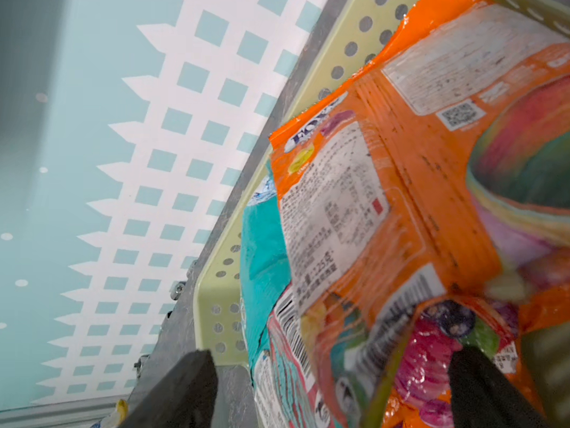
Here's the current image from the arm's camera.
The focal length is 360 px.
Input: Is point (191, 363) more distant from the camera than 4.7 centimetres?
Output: yes
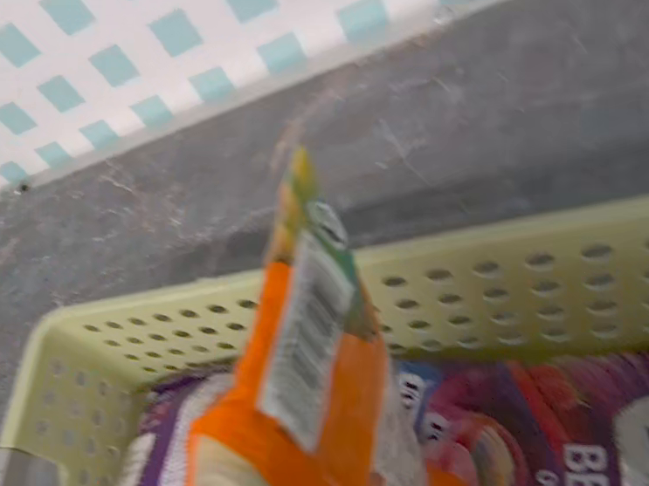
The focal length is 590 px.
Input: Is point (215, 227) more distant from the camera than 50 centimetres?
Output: no
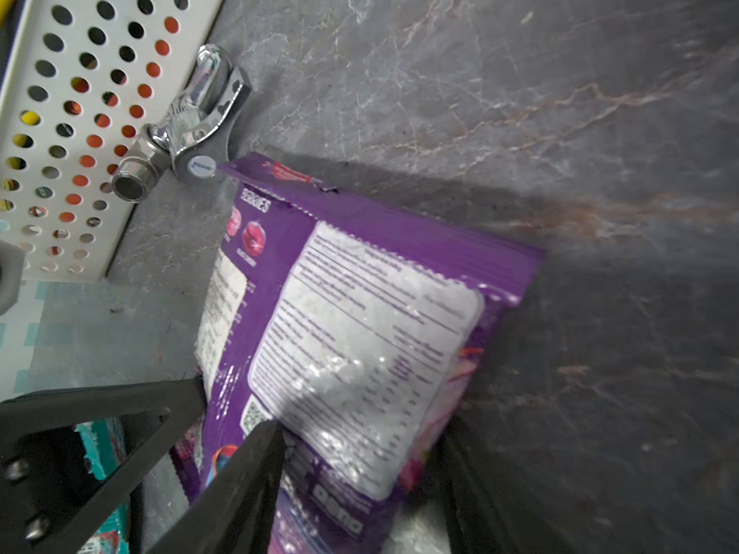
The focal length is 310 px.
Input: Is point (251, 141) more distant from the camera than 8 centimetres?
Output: yes
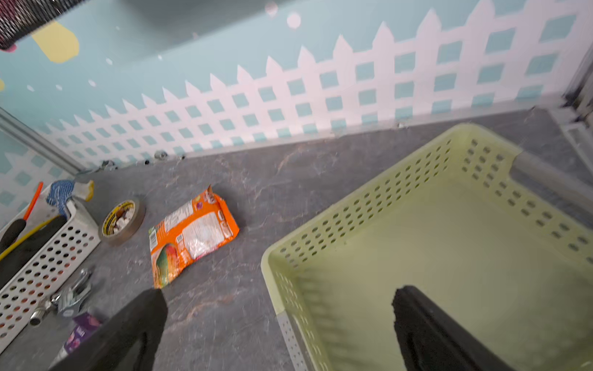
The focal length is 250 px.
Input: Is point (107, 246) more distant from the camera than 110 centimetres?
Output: no
